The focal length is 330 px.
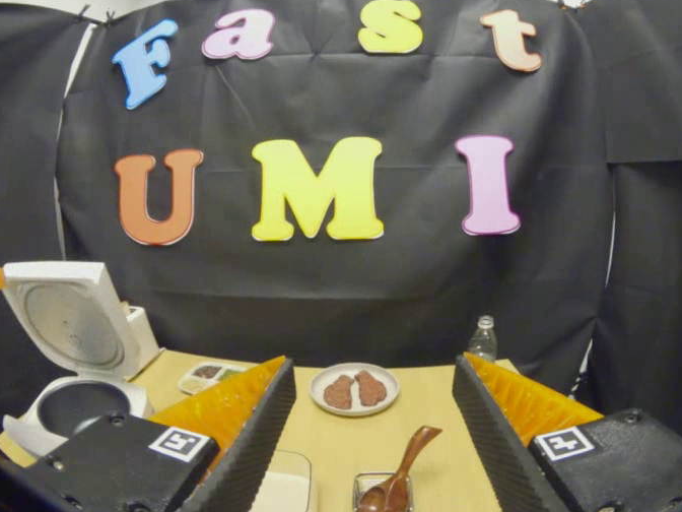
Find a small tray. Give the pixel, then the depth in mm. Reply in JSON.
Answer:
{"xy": [205, 376], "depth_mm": 737}

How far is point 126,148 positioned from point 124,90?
25.7 centimetres

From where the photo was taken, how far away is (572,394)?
871 mm

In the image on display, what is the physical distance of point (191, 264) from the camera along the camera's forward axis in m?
0.900

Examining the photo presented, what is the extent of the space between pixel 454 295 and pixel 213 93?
992 mm

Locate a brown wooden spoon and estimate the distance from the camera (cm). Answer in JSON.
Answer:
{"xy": [405, 467], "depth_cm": 34.9}

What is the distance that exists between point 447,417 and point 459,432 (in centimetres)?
5.7

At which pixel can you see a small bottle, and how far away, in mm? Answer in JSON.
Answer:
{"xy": [482, 338], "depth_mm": 587}

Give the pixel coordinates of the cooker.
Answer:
(70, 406)

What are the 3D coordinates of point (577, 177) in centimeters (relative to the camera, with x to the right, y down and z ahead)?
(72.8, -26.7, 78.4)

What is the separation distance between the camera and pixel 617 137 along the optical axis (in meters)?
0.694

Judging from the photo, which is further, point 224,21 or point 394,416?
point 224,21

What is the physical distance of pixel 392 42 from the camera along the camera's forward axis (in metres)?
0.808

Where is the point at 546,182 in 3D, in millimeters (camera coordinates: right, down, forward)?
(616, -245, 817)

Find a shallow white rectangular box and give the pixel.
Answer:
(284, 493)

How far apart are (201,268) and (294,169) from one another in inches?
16.76

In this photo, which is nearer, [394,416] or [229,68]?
[394,416]

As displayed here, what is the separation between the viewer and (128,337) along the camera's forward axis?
42.3 cm

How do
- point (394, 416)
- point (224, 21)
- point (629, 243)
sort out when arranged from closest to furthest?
point (394, 416) → point (629, 243) → point (224, 21)

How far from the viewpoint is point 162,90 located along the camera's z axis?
0.817 m

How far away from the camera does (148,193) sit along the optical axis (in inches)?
34.22

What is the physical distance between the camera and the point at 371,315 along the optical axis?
0.896 metres
